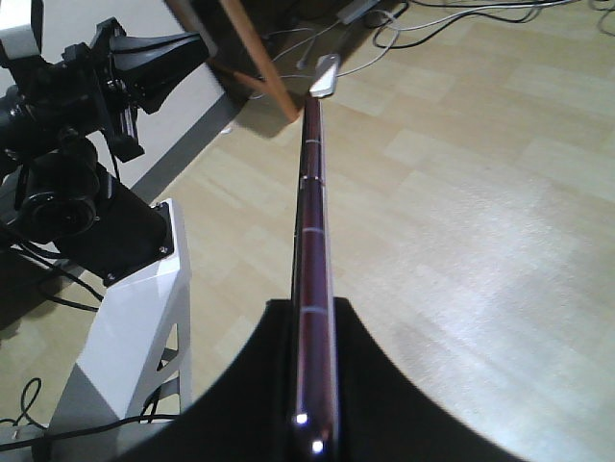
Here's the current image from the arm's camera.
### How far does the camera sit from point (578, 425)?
Approximately 0.94 m.

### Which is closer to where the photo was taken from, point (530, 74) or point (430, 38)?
It looks like point (530, 74) is nearer.

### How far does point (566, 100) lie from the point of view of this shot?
Its depth is about 1.37 m.

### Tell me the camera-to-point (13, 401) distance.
About 1.51 m.

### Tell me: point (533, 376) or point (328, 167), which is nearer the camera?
Should be point (533, 376).

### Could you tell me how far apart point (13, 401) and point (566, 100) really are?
~1.91 m

